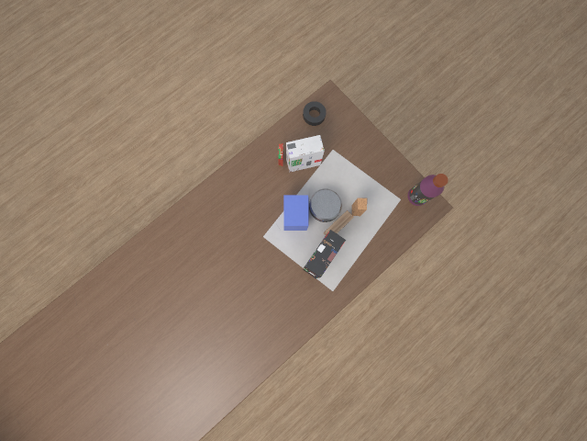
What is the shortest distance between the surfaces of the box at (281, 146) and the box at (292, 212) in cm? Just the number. 10
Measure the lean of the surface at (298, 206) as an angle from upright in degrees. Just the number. 90
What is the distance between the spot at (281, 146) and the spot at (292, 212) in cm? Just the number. 18
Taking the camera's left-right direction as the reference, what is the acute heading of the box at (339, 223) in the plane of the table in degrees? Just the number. 43
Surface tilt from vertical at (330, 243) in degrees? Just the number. 90
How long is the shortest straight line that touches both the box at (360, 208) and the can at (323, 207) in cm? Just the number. 3
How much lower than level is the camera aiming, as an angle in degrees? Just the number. 80
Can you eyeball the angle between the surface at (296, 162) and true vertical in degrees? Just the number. 0
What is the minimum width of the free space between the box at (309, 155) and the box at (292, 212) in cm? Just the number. 8
